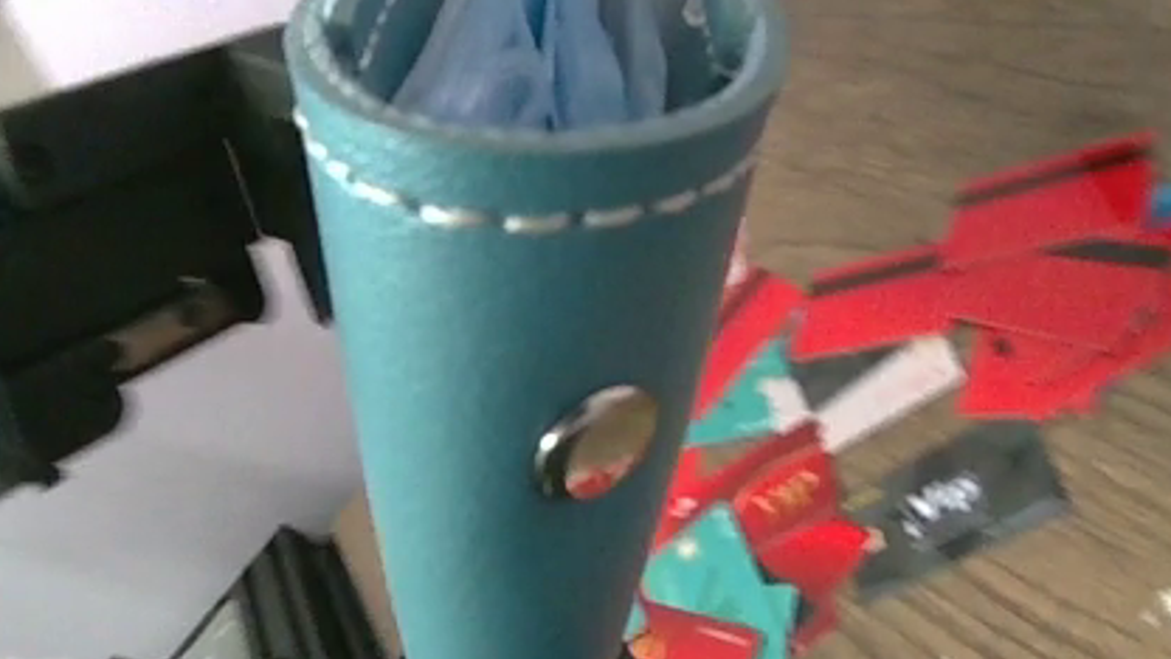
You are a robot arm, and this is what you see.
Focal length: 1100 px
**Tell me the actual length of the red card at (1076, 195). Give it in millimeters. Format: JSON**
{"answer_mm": 82}

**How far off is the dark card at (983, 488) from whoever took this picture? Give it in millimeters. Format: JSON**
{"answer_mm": 406}

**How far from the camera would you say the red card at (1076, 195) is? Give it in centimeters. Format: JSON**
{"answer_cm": 45.6}

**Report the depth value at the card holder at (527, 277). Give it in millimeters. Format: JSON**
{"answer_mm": 46}

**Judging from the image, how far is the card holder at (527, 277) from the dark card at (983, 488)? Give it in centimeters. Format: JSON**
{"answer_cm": 40.9}

